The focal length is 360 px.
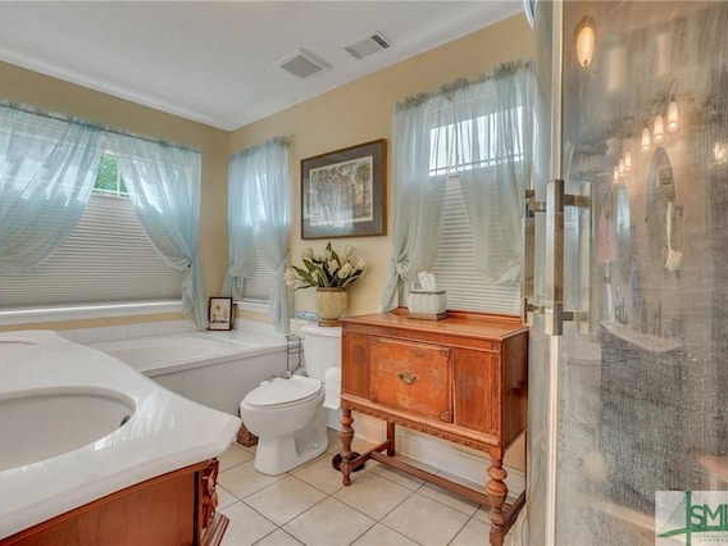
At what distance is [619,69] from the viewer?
76 centimetres

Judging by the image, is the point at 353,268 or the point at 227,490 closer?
the point at 227,490

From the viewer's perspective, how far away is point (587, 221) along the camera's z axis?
2.58 feet

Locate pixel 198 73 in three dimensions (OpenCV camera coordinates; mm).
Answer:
(-1167, -1410, 2619)

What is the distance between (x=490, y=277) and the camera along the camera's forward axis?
186 cm

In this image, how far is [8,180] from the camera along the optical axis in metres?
2.45

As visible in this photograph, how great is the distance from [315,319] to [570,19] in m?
2.34

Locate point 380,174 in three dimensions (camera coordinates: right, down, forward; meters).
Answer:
(0.11, -0.64, 2.38)

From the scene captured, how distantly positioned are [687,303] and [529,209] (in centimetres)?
46

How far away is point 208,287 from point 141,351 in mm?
809

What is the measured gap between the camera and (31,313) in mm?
2589

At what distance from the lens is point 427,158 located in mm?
2099

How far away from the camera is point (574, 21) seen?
0.80 metres

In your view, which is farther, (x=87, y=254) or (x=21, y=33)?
(x=87, y=254)

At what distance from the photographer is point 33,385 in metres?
1.10

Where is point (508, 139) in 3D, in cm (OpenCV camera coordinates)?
(72, -67, 179)

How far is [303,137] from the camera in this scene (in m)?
2.91

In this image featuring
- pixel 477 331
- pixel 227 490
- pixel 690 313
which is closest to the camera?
pixel 690 313

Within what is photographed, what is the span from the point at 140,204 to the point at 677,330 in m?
3.40

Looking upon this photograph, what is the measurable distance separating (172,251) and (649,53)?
333 centimetres

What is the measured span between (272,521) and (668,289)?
177cm

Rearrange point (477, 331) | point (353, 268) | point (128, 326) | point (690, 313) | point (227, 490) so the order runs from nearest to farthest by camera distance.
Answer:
point (690, 313) → point (477, 331) → point (227, 490) → point (353, 268) → point (128, 326)

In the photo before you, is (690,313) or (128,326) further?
(128,326)
